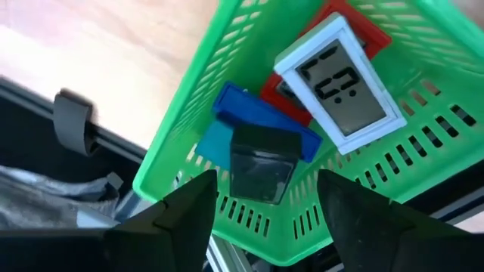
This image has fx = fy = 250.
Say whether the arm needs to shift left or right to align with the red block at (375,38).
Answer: Right.
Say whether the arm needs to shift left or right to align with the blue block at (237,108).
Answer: Left.
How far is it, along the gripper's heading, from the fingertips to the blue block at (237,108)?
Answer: 33 mm.
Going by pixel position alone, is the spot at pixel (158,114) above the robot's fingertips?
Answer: Yes.
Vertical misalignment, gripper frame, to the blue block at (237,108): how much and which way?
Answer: Up: 23 mm.
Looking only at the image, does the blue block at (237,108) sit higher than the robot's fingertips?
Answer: Yes.
